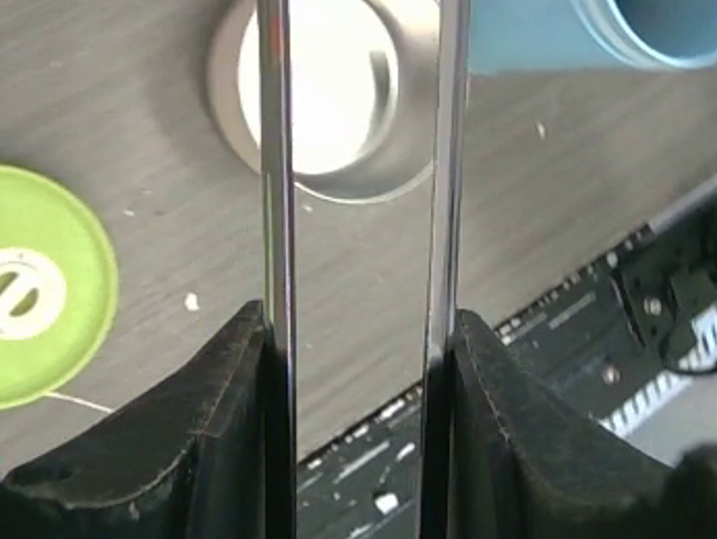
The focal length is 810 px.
For this image, is the camera closer to the spot at pixel (601, 218) or not, when compared with the spot at pixel (30, 394)? Reply YES or NO.

NO

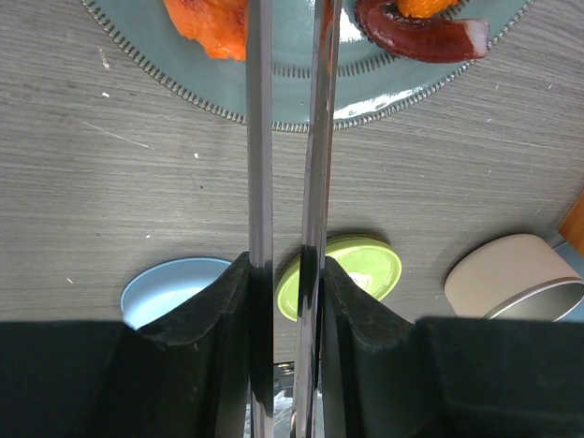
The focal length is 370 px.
For this image, is the camera closer to the spot at pixel (301, 196) or not, when compared with the spot at pixel (109, 166)? Reply YES or NO.

NO

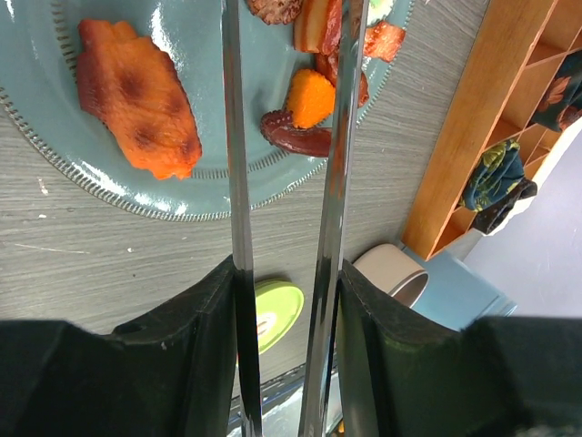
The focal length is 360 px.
For this image, is the camera closer to the spot at pixel (81, 273) or not, when compared with the spot at pixel (171, 173)? Reply YES or NO.

NO

